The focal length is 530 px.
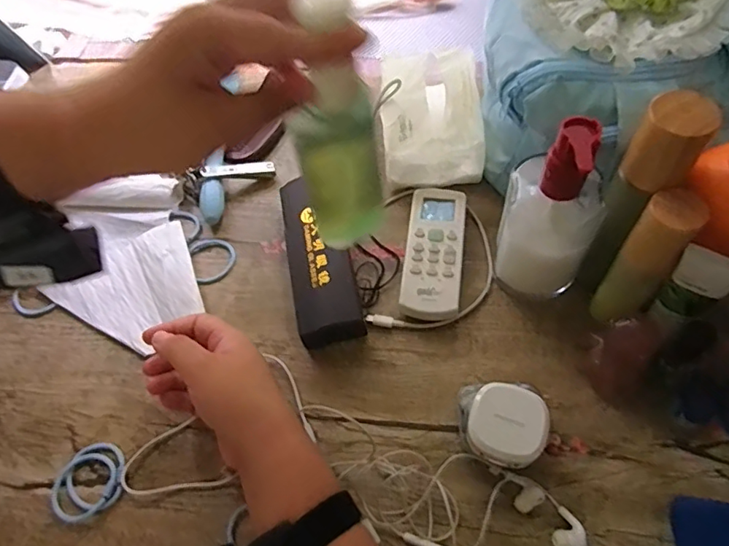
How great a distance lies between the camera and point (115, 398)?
0.429 metres

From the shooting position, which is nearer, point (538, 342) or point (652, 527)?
point (652, 527)

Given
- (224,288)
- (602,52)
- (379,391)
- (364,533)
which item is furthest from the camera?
(224,288)

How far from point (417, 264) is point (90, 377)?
0.292 m

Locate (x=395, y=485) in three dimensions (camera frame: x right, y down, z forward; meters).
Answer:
(0.022, 0.151, 0.374)

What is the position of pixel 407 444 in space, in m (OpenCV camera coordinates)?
(0.032, 0.128, 0.393)

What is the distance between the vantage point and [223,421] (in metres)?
0.341

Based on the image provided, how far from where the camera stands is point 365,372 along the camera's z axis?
0.427m

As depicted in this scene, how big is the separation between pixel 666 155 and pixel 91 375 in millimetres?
456

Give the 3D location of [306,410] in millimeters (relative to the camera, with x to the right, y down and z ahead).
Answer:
(-46, 108, 413)

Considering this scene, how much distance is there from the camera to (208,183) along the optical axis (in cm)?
51.5

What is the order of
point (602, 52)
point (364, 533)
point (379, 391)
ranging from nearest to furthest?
point (364, 533) < point (602, 52) < point (379, 391)

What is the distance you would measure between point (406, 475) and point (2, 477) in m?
0.309

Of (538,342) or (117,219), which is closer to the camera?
(538,342)

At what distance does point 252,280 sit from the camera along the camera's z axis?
1.567ft

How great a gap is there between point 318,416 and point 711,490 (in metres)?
0.278

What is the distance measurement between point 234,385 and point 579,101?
30.0 centimetres

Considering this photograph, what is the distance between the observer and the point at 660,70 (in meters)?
0.349

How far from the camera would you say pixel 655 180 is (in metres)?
0.335

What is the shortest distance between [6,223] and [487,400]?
304 mm

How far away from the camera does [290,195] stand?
483 millimetres

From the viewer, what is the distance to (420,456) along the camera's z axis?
38.6 centimetres

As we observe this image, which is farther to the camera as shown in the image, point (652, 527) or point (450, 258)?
point (450, 258)
